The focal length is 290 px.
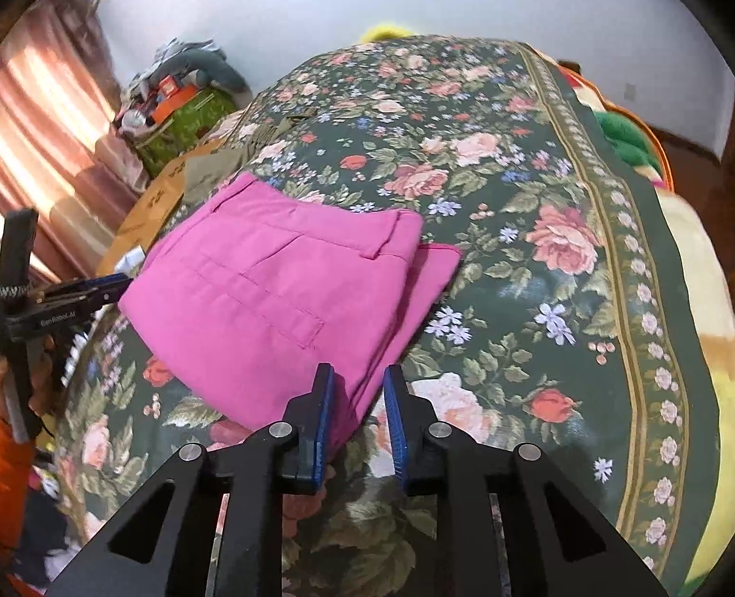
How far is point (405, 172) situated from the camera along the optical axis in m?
0.28

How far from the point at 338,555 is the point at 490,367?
104 millimetres

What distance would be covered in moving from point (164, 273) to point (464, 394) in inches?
7.76

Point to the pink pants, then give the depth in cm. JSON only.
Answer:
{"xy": [269, 292], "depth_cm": 15.2}

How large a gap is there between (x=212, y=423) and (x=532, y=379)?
143 mm

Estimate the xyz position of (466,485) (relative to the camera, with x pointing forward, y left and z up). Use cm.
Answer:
(5.6, -2.4, -4.4)

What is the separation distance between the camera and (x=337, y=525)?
81 millimetres

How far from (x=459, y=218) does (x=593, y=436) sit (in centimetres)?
18.0

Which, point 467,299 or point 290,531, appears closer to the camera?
point 290,531

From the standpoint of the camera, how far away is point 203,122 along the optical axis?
1.22 metres

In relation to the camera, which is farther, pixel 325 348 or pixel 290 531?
pixel 325 348

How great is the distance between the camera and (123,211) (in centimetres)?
124.1

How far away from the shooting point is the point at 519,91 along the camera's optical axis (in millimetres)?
308

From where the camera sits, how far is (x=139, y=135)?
1.14 metres

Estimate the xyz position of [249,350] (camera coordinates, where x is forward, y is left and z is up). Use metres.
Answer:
(0.131, 0.056, -0.024)

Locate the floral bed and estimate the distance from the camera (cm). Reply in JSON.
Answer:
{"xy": [532, 283], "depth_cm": 15.3}

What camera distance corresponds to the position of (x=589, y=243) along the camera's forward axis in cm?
14.3

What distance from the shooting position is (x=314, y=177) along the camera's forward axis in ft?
0.99

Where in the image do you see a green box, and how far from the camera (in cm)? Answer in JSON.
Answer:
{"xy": [183, 116], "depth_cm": 110.2}

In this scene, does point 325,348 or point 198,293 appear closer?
point 325,348
